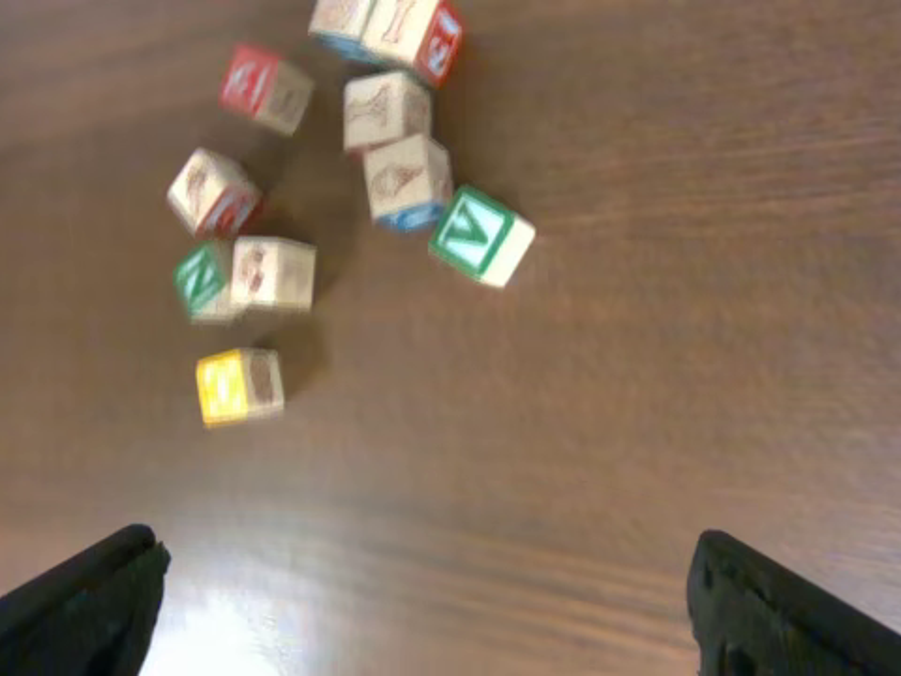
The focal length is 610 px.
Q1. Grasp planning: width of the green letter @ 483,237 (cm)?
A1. about 3.9 centimetres

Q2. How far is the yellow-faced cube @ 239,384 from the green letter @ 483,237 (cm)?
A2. about 14.4 centimetres

